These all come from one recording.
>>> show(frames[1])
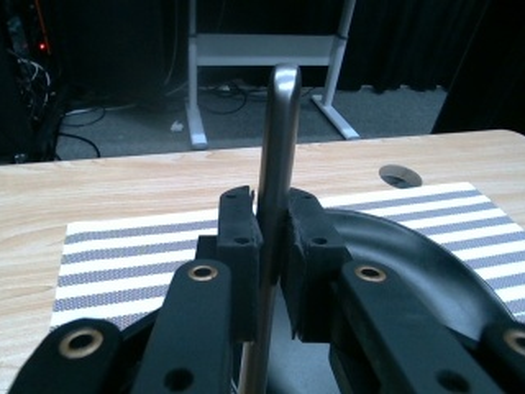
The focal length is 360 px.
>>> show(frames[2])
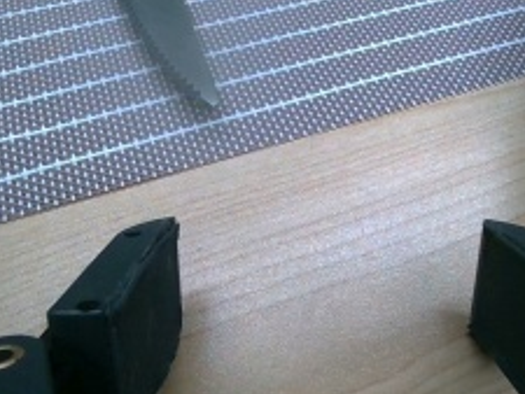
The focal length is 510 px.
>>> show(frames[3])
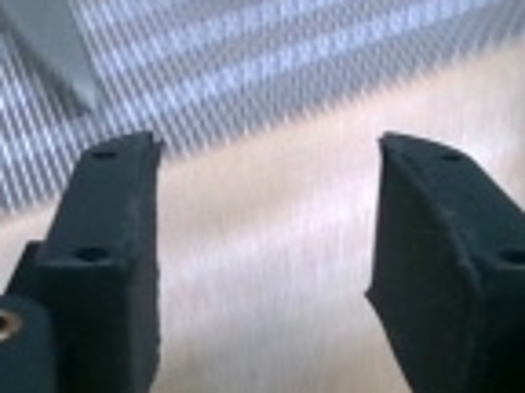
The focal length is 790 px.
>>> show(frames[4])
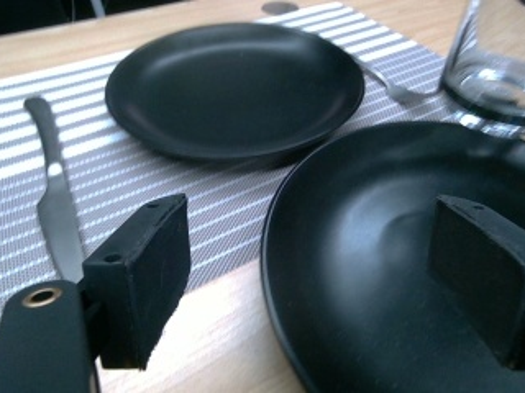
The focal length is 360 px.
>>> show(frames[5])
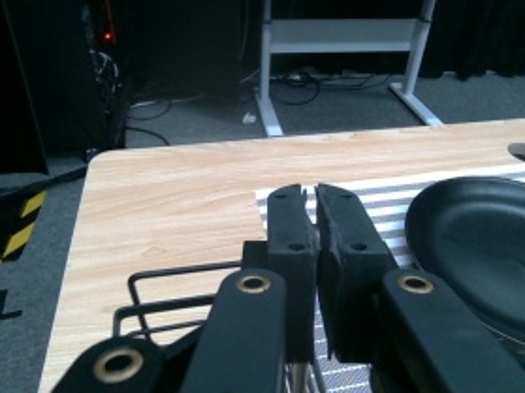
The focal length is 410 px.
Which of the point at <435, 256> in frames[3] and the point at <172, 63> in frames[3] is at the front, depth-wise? point at <435, 256> in frames[3]
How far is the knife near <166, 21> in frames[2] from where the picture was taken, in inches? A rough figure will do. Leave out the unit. 6
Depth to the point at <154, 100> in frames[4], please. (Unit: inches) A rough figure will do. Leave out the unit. 12
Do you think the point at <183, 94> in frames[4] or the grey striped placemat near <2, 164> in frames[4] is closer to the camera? grey striped placemat near <2, 164> in frames[4]
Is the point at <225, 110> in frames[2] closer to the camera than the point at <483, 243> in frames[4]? no
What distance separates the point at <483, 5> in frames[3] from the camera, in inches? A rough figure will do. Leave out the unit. 6
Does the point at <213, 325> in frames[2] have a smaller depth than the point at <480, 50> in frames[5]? yes
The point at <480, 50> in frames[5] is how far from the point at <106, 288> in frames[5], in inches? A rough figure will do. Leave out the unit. 96
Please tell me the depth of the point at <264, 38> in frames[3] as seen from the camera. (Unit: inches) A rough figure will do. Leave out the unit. 6
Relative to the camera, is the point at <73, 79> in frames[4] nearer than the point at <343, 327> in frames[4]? no
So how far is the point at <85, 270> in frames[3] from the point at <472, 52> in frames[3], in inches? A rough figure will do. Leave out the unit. 4
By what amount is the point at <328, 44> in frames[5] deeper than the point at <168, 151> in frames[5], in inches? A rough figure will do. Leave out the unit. 53
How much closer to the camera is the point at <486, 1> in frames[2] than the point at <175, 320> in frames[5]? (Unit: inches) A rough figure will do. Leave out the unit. 6
